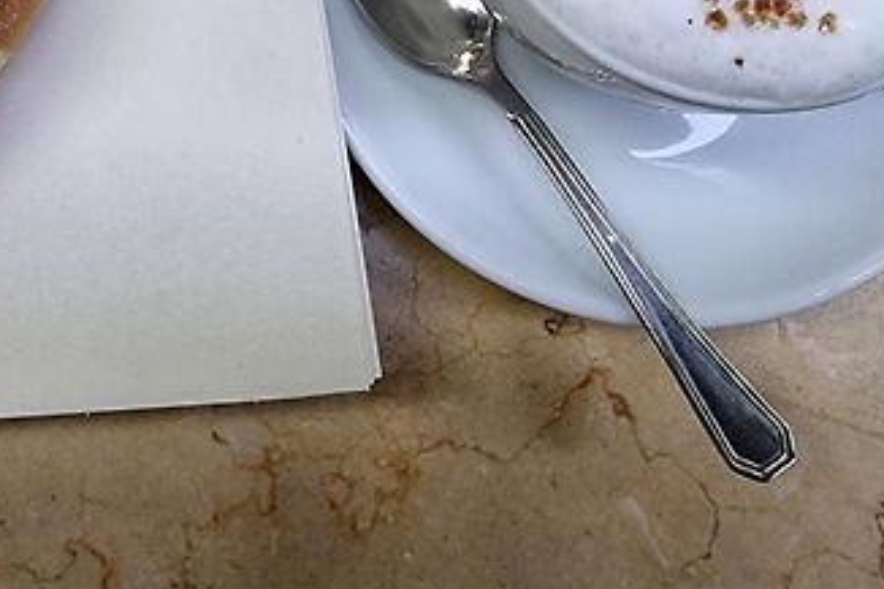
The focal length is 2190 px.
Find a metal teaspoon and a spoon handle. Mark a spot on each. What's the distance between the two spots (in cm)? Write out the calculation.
Metal teaspoon: pixel (467, 50), depth ~ 40.3 cm
Spoon handle: pixel (660, 316), depth ~ 38.2 cm
Difference in the image plane ~ 5.6 cm
Depth difference = 40.3 - 38.2 = 2.1 cm
Straight-line distance = sqrt(difference in the image plane**2 + depth difference**2) = sqrt(5.6**2 + 2.1**2) = 6.0 cm
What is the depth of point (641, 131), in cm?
40.4
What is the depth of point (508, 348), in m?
0.412
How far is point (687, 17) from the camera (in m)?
0.348
